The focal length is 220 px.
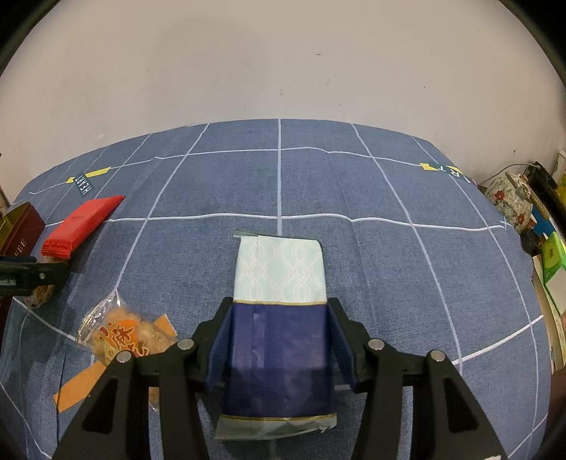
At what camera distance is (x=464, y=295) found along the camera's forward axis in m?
0.124

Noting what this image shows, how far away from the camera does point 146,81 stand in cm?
25.8

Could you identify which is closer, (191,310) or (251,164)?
(191,310)

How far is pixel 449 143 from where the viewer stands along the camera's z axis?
32.1 cm

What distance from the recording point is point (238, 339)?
0.096 m

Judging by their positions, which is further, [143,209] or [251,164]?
[251,164]

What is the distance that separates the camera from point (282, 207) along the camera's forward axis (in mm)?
184

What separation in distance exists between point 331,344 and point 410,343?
58mm

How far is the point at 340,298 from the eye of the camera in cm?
13.0

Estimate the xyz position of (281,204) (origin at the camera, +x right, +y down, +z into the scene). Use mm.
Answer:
(1, -35, 187)

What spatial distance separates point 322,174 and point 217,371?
7.98 inches

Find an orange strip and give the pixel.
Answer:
(78, 386)

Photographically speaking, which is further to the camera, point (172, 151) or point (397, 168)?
point (172, 151)

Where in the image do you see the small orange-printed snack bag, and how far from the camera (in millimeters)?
(124, 336), 92 millimeters

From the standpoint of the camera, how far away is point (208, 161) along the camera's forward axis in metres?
0.243

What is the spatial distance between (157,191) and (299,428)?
24.0 cm

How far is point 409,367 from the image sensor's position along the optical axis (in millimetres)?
63

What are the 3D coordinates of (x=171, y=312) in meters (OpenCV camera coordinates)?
(-0.069, 0.043, 0.122)

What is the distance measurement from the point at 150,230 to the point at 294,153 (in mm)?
184
